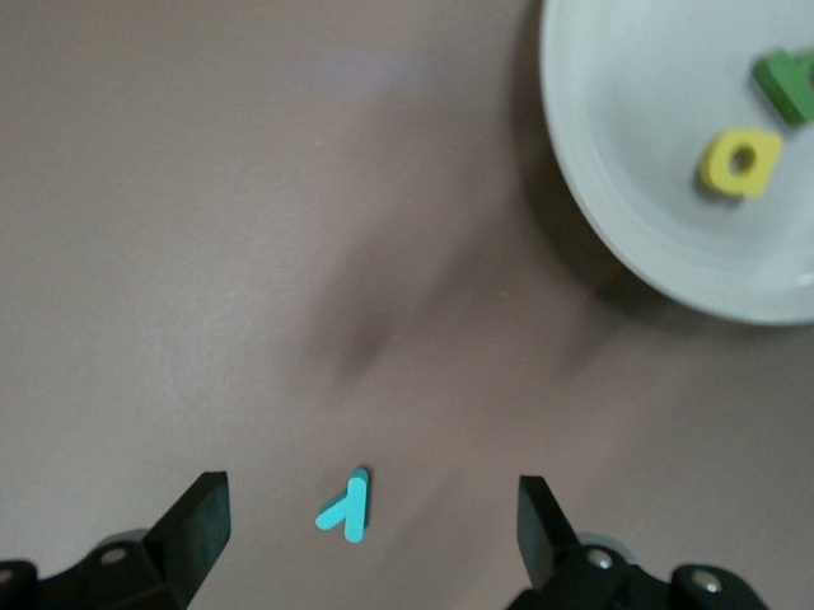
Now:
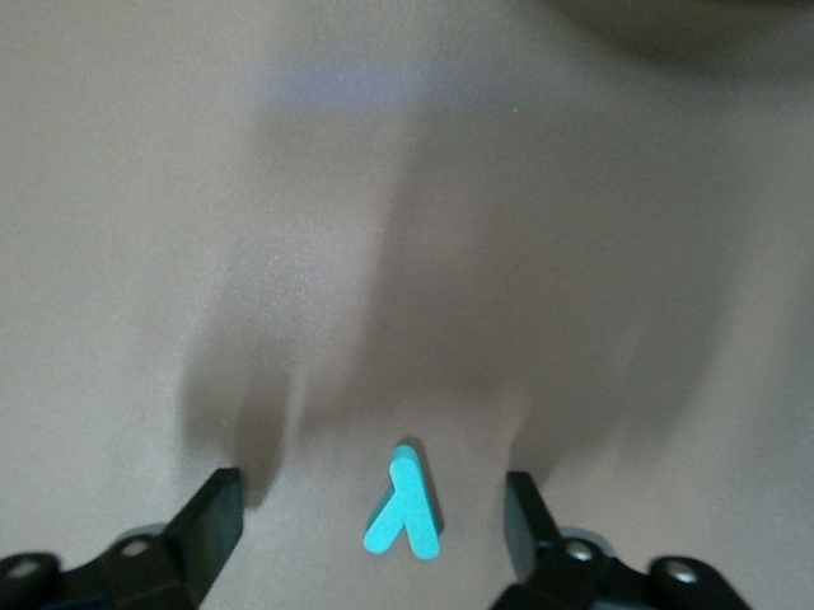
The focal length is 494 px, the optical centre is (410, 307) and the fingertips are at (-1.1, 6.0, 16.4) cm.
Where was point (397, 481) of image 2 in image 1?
[350, 490]
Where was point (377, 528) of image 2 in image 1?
[327, 514]
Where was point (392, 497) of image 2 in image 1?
[344, 498]
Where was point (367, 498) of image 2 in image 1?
[326, 493]
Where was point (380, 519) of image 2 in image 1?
[331, 509]
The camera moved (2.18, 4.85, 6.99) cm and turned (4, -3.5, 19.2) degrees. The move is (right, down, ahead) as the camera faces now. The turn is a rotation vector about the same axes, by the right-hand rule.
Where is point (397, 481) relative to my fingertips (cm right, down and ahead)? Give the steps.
In image 1: (350, 490)
Lens distortion: small
Corrected for the turn = (350, 490) rotated by (-4, 3.5, -19.2) degrees = (450, 534)
Shift in x = 450 − 397 = 53 px
Pixels from centre = 450 − 410 = 40 px
Depth = (focal length × move right − pixels from centre × move ahead) / shift = (494 × 2.18 − 40 × 6.99) / 53 = (1076.92 − 279.6) / 53 = 797.32 / 53 = 15.0 cm
Right of the camera = (x − centre x) × depth / focal length = (397 − 410) × 15.0 / 494 = -0.4 cm
Down from the camera = (y − centre y) × depth / focal length = (481 − 307) × 15.0 / 494 = 5.3 cm
Offset = (right, down, depth) − fingertips = (-0.4, 5.3, 15.0) − (-1.1, 6.0, 16.4) = (0.7, -0.7, -1.4) cm
If I closed now, would that point be between the fingertips? yes
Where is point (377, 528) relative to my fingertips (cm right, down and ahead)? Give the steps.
In image 1: (327, 514)
Lens distortion: small
Corrected for the turn = (327, 514) rotated by (-4, 3.5, -19.2) degrees = (435, 566)
Shift in x = 435 − 377 = 58 px
Pixels from centre = 435 − 410 = 25 px
Depth = (focal length × move right − pixels from centre × move ahead) / shift = (494 × 2.18 − 25 × 6.99) / 58 = (1076.92 − 174.75) / 58 = 902.17 / 58 = 15.6 cm
Right of the camera = (x − centre x) × depth / focal length = (377 − 410) × 15.6 / 494 = -1.0 cm
Down from the camera = (y − centre y) × depth / focal length = (528 − 307) × 15.6 / 494 = 7.0 cm
Offset = (right, down, depth) − fingertips = (-1.0, 7.0, 15.6) − (-1.1, 6.0, 16.4) = (0.1, 1.0, -0.8) cm
If I closed now, would that point be between the fingertips? yes
